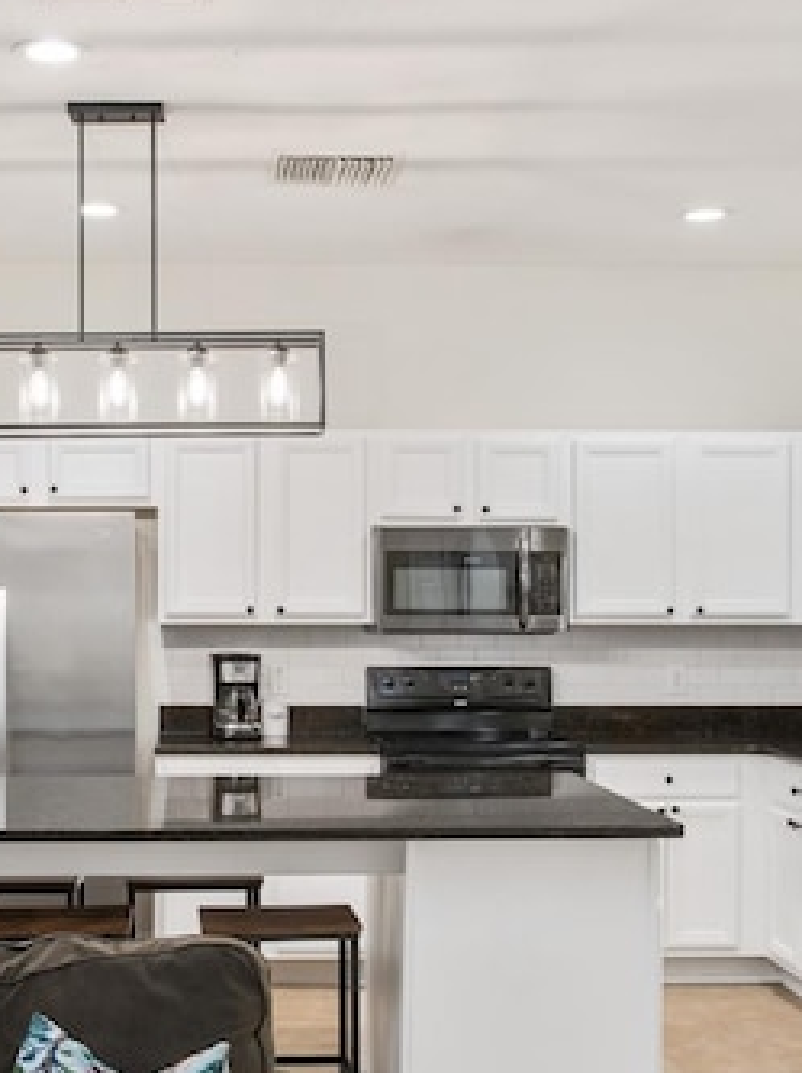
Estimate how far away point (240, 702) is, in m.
5.949
